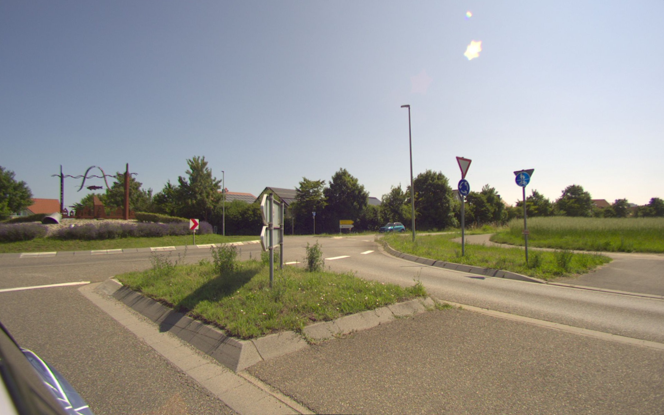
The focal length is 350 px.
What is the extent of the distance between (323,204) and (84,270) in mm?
37483

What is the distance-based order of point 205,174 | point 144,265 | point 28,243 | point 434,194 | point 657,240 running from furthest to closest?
point 434,194 > point 205,174 > point 657,240 > point 28,243 > point 144,265

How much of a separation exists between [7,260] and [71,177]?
41.6 ft

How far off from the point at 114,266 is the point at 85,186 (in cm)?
1588

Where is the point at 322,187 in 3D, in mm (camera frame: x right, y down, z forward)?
(-657, -2593, 48554)

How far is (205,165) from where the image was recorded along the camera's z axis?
4659 cm

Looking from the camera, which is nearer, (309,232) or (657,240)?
(657,240)

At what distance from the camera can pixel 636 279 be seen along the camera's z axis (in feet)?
27.7

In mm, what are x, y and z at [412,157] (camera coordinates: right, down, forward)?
(5059, -2797, 20516)

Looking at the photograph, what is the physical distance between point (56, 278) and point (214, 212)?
42266mm

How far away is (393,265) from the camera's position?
10852mm

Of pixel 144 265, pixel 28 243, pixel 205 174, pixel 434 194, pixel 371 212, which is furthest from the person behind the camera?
pixel 434 194

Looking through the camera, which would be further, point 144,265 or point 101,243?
point 101,243

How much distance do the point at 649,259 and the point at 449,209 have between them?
48548 mm

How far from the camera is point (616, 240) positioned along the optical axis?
16341mm

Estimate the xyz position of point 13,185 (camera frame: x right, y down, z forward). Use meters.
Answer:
(-41.34, -2.62, 45.51)

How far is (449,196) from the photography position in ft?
202

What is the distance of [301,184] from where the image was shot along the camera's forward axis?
4844cm

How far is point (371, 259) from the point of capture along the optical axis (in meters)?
12.8

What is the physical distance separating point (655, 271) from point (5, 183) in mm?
59568

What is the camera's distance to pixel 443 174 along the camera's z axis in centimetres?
6171

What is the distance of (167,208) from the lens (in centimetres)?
4995

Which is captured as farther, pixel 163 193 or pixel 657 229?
pixel 163 193
